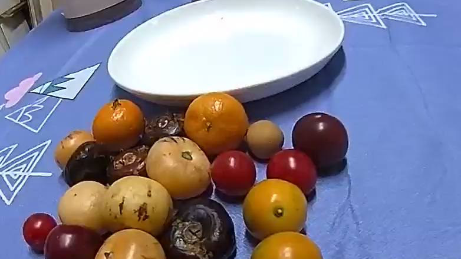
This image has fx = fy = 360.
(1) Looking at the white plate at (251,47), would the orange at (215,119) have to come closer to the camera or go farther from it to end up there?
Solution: Farther
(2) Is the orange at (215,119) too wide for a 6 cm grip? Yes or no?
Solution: No
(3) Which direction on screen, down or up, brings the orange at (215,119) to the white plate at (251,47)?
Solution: Up
